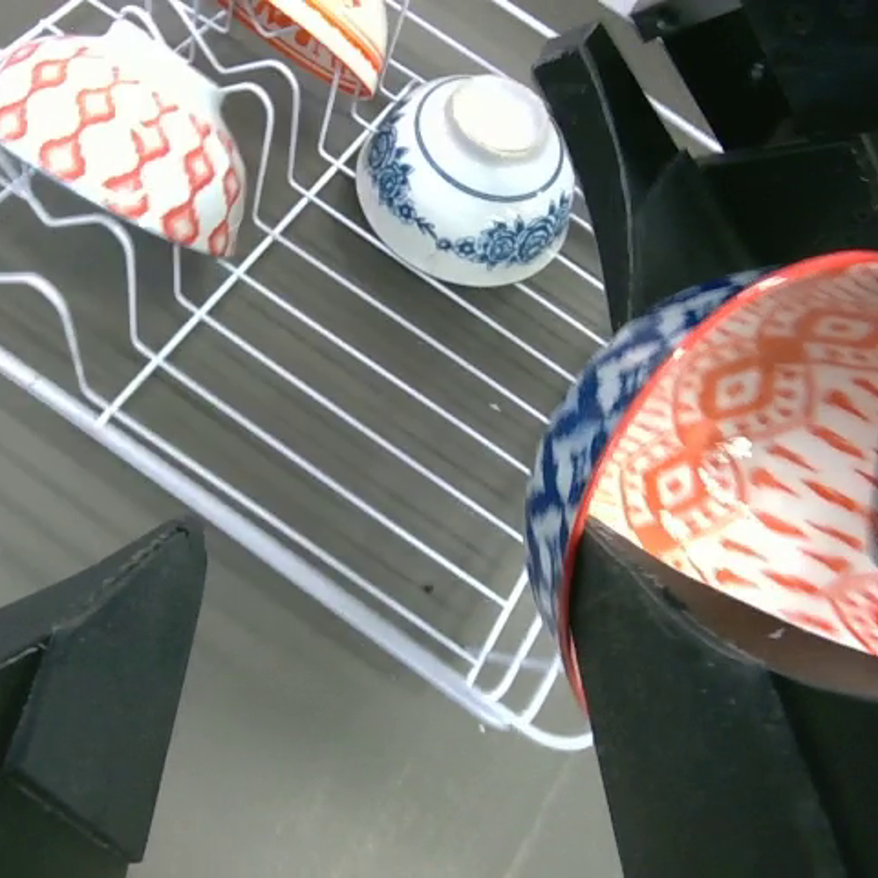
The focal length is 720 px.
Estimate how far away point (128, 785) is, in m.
0.11
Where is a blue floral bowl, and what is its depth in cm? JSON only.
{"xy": [597, 403], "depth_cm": 13.3}
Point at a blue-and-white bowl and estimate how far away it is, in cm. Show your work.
Pixel: (463, 172)
Edges: (465, 77), (465, 284)
Size in pixels = 284 - 77 = 207 px
Physical size: about 9.4 cm
Distance = focal length * physical size / size in pixels = 720 * 9.4 / 207 = 32.7 cm
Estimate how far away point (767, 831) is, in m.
0.07
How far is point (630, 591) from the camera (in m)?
0.10
